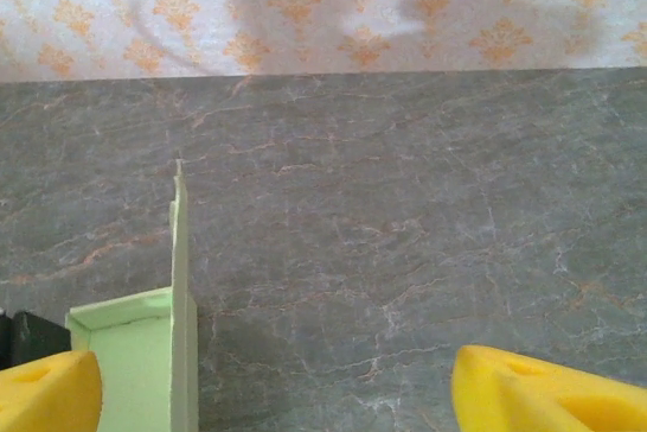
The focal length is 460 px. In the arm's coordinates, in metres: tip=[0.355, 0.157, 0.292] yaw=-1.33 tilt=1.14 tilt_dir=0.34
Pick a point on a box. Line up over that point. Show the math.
Box: at (133, 383)
Going straight down, the gripper lands: below the image
Gap right in the image ≈ -0.175 m
Gap up in the image ≈ 0.086 m
Image right, in the arm's axes = (cos(yaw), sin(yaw)) = (cos(-1.33), sin(-1.33)) = (0.238, -0.971)
Image up, in the arm's axes = (-sin(yaw), cos(yaw)) = (0.971, 0.238)
Move = gap right · image right + gap up · image up = -0.175 · (0.238, -0.971) + 0.086 · (0.971, 0.238) = (0.042, 0.190) m
Goal = tip + move = (0.355, 0.157) + (0.042, 0.190) = (0.397, 0.347) m
Distance to move = √(0.042² + 0.190²) = 0.195 m
Lined up before moving (within 0.02 m)? 0.195 ≥ 0.02, so no
